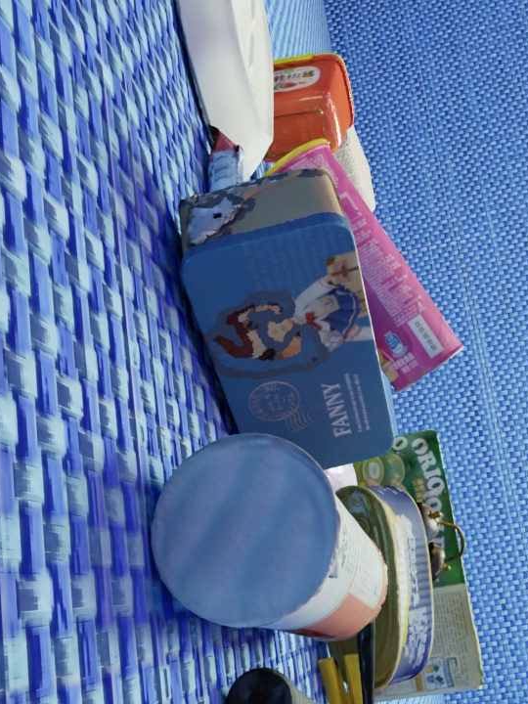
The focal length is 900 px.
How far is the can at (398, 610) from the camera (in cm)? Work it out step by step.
Opposite edges: (376, 486), (413, 676)
True span parallel to the image plane ≈ 14.5 cm
Span in pixels = √((413 − 376)² + (676 − 486)²) = 194 px
Depth = focal length × true span ÷ span in pixels = 900 × 14.5 ÷ 194 = 67.3 cm
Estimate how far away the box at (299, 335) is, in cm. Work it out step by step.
Opposite edges: (253, 180), (326, 467)
True span parallel to the image plane ≈ 16.2 cm
Span in pixels = √((326 − 253)² + (467 − 180)²) = 296 px
Depth = focal length × true span ÷ span in pixels = 900 × 16.2 ÷ 296 = 49.3 cm
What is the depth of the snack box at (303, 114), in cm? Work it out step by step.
Opposite edges: (275, 60), (275, 161)
True span parallel to the image plane ≈ 8.9 cm
Span in pixels = 161 − 60 = 101 px
Depth = focal length × true span ÷ span in pixels = 900 × 8.9 ÷ 101 = 79.3 cm
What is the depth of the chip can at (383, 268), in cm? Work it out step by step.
Opposite edges: (288, 153), (433, 370)
True span parallel to the image plane ≈ 21.8 cm
Span in pixels = √((433 − 288)² + (370 − 153)²) = 261 px
Depth = focal length × true span ÷ span in pixels = 900 × 21.8 ÷ 261 = 75.2 cm
